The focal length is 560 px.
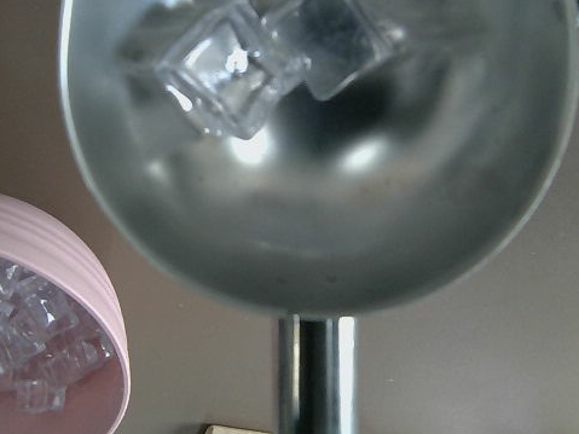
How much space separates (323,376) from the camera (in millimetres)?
113

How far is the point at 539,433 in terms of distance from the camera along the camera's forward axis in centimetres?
54.4

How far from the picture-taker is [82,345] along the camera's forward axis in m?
0.344

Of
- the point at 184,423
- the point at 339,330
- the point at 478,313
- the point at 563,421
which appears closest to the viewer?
the point at 339,330

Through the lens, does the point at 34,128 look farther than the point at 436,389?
No

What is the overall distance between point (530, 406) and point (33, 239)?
17.83 inches

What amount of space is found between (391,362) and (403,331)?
0.034 m

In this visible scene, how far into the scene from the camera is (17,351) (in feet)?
1.140

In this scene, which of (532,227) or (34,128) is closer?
(34,128)

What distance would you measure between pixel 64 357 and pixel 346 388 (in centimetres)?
28.8

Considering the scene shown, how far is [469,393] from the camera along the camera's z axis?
0.498 metres

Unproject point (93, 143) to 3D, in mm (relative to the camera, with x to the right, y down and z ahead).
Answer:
(-66, -25, 186)

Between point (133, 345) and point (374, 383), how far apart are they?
20.2 cm

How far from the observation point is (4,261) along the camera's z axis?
29.1 cm

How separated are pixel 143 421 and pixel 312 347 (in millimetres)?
410

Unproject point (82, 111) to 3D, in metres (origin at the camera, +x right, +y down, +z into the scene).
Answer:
(-0.069, -0.035, 0.183)

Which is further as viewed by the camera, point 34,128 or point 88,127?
point 34,128

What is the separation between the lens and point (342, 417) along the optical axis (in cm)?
11.2

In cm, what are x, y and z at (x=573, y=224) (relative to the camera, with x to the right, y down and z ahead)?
(19.8, 0.5, 40.1)

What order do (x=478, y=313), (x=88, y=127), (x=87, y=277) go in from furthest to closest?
(x=478, y=313) → (x=87, y=277) → (x=88, y=127)

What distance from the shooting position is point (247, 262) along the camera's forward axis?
0.194 m

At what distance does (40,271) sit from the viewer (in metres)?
0.250

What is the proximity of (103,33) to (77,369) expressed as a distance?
0.803ft
